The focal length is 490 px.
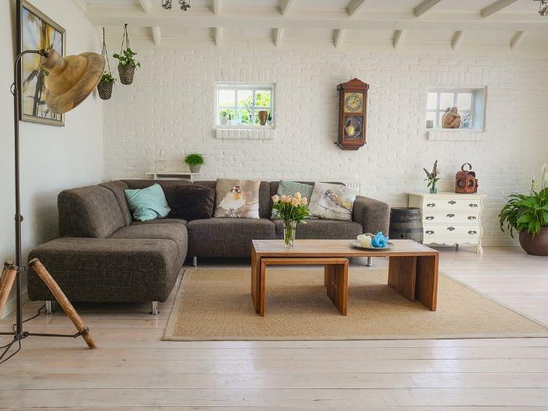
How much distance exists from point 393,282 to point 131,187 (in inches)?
121

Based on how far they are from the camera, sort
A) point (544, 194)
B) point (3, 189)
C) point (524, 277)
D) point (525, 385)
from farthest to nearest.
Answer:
1. point (544, 194)
2. point (524, 277)
3. point (3, 189)
4. point (525, 385)

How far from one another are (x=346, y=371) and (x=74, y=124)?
3.74m

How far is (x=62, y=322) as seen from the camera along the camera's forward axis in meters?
3.27

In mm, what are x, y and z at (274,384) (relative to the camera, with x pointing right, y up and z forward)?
(2, -877, 2393)

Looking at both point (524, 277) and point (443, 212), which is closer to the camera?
point (524, 277)

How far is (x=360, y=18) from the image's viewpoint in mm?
5228

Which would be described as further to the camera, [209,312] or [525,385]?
[209,312]

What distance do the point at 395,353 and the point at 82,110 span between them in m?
4.05

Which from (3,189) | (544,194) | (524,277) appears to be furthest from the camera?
(544,194)

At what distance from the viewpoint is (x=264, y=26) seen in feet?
17.6

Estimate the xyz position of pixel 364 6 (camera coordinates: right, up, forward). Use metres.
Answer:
(0.95, 2.09, 5.11)

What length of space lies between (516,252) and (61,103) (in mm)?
5486

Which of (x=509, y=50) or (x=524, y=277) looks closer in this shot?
(x=524, y=277)

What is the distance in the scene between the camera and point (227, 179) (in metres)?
5.68

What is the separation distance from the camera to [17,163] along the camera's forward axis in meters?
2.58

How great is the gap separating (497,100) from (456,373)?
4807 millimetres

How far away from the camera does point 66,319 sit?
10.9 ft

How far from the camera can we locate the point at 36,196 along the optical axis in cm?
390

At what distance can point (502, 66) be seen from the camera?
6.27m

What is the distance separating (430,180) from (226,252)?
2.87 m

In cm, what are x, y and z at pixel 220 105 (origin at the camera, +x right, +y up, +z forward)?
(-68, 128, 625)

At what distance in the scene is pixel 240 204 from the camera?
5.41 m
